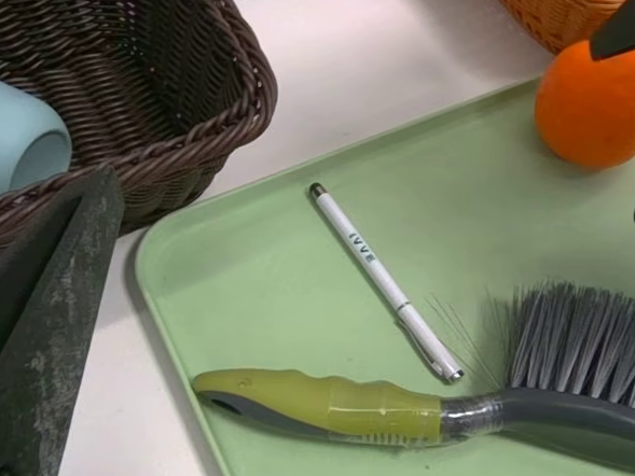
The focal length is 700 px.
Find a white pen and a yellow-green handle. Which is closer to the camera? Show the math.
White pen: pixel (432, 348), depth ≈ 35.7 cm
Yellow-green handle: pixel (331, 407), depth ≈ 31.6 cm
Depths: 31.6 < 35.7
Closer: yellow-green handle
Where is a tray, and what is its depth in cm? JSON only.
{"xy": [484, 219], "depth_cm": 41.4}
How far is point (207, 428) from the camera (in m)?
0.324
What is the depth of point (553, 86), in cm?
40.8
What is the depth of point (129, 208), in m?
0.349
